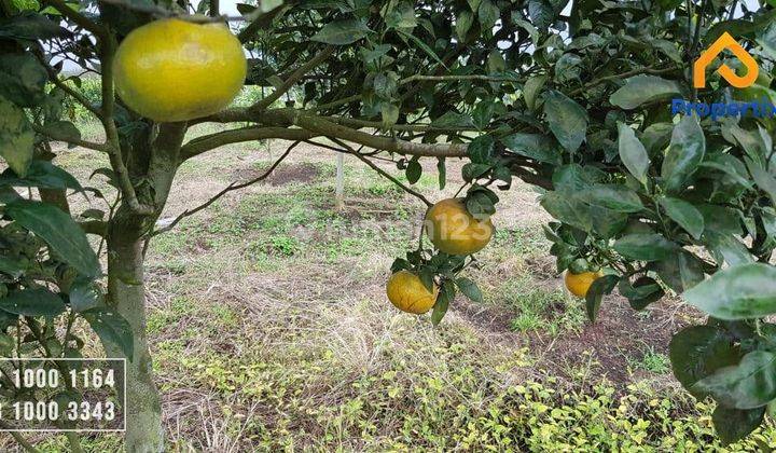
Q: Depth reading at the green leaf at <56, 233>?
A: 21.3 inches
